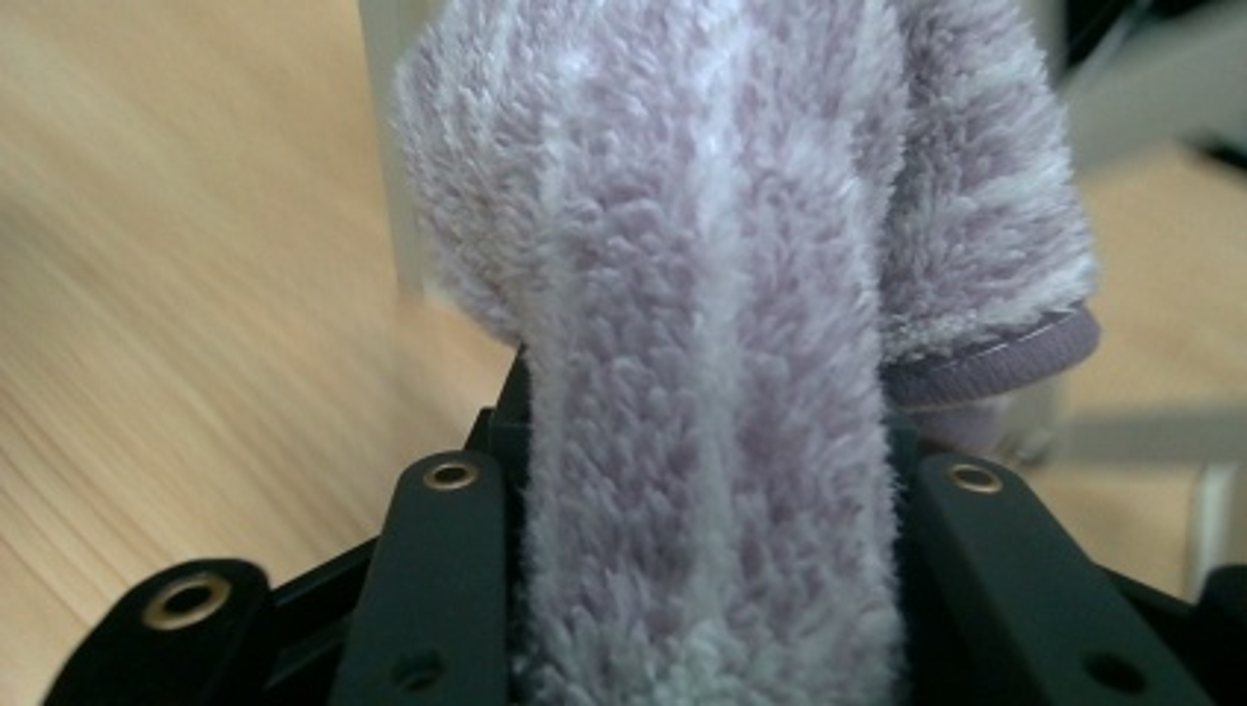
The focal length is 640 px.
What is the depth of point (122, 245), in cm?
17.3
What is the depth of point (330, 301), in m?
0.173
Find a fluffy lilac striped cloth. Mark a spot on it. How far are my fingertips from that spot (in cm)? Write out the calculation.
Where the fingertips would meet: pixel (672, 390), depth ~ 11.2 cm
Fluffy lilac striped cloth: pixel (707, 366), depth ~ 6.3 cm
Forward = object depth - fingertip depth = 6.3 - 11.2 = -4.9 cm
Right of the fingertips ~ 0.0 cm
Down from the fingertips ~ -0.5 cm
Straight-line distance = sqrt(forward**2 + right**2 + down**2) = sqrt((-4.9)**2 + 0.0**2 + (-0.5)**2) = 4.9 cm
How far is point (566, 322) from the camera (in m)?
0.069
